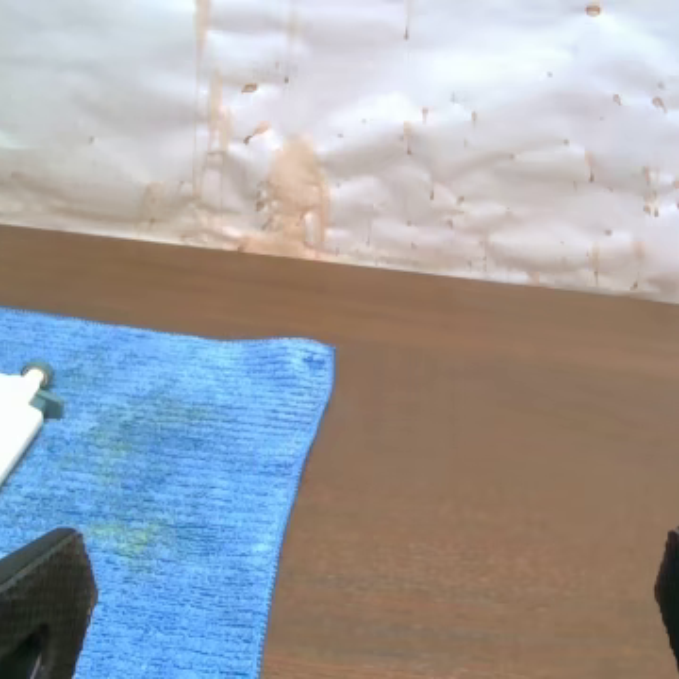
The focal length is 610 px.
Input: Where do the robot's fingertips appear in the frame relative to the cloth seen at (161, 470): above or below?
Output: below
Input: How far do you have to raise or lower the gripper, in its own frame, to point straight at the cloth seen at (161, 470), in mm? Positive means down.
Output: 145
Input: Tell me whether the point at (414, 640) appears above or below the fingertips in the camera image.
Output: below
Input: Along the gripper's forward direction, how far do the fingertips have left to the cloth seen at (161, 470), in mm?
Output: 198
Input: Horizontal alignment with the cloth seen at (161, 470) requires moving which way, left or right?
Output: left
